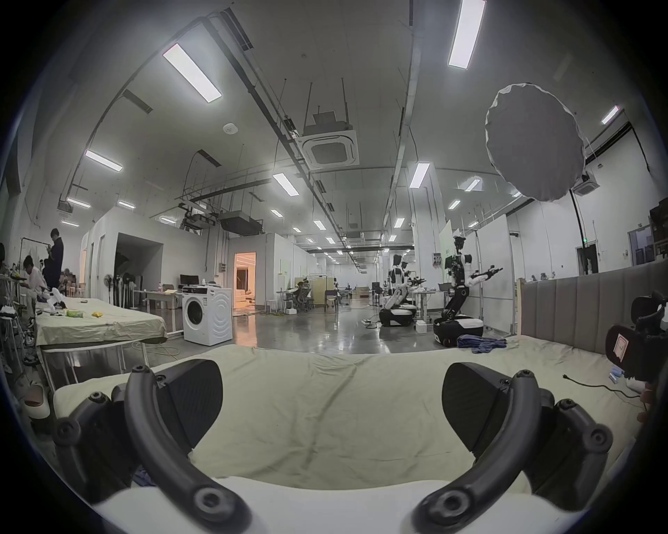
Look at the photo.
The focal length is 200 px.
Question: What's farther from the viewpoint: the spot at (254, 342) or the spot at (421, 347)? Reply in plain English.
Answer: Ranking the spot at (254, 342) and the spot at (421, 347) by depth, the farther comes out as the spot at (254, 342).

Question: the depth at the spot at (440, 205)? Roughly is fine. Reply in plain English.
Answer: From the viewpoint of this photo, the spot at (440, 205) is 6.1 metres away.

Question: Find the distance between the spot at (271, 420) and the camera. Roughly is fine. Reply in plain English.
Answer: The photo places the spot at (271, 420) at a depth of 0.4 metres.

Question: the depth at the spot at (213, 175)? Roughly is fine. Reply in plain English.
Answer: Relative to the camera, the spot at (213, 175) sits at a depth of 6.4 metres.

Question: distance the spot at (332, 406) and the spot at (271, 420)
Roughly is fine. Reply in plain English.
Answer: The spot at (332, 406) and the spot at (271, 420) sit about 0.2 metres from each other.

